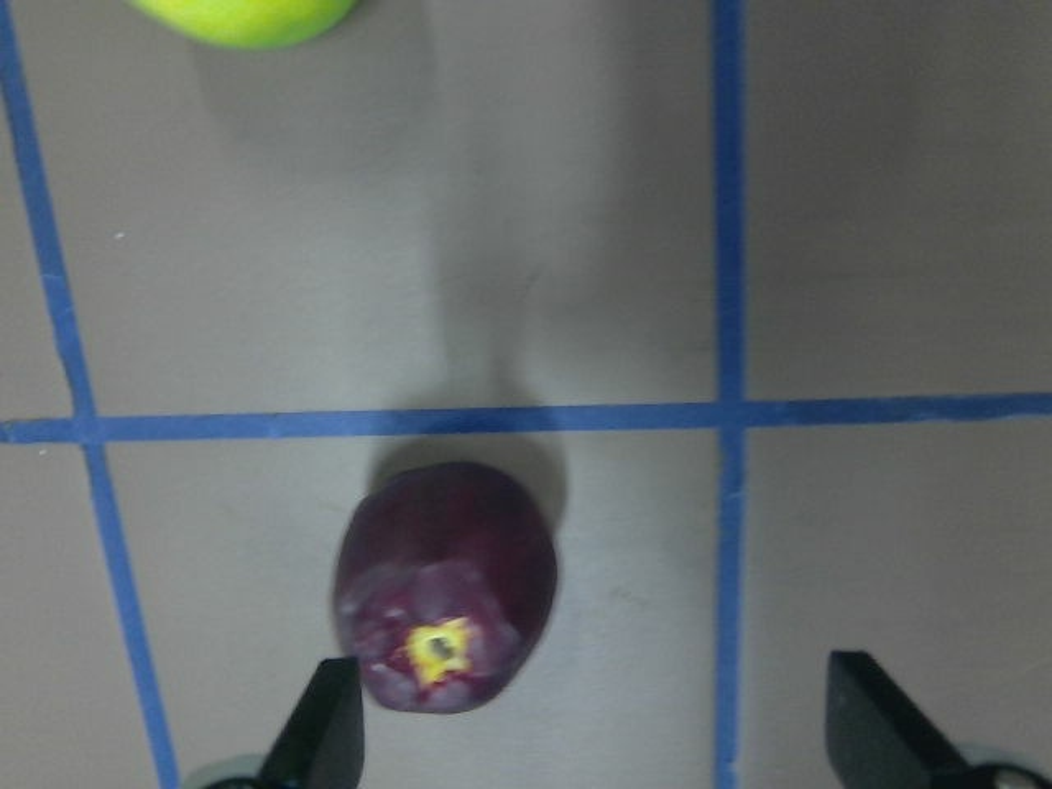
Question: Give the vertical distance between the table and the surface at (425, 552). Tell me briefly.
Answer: The surface at (425, 552) is 58 mm above the table.

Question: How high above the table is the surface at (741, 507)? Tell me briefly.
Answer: Measured up from the table, the surface at (741, 507) is at 0 mm.

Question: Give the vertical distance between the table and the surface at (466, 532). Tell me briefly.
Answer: The surface at (466, 532) is 53 mm above the table.

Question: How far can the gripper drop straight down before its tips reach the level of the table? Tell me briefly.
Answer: To bring its tips level with the table, the hand must descend 125 mm.

